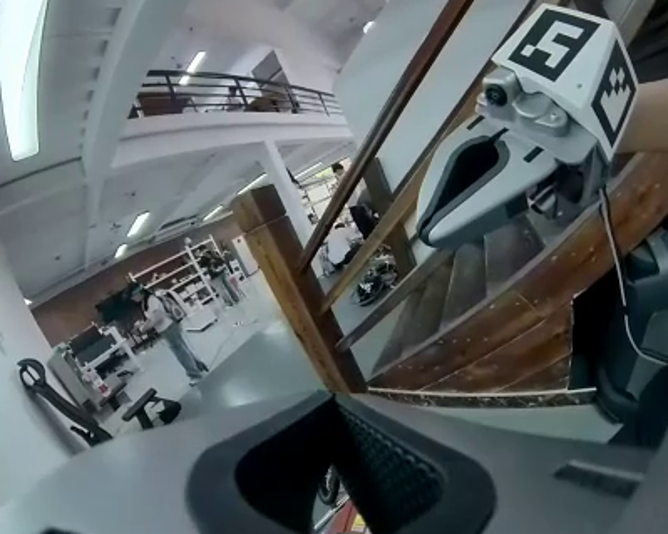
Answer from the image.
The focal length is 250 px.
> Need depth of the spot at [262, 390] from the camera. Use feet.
6.2 feet.
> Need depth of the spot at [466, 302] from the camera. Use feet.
3.6 feet.
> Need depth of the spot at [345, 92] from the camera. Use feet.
6.5 feet.
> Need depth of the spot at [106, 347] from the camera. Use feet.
11.9 feet.
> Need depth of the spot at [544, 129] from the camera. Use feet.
0.5 feet.
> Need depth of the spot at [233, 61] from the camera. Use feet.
14.9 feet.
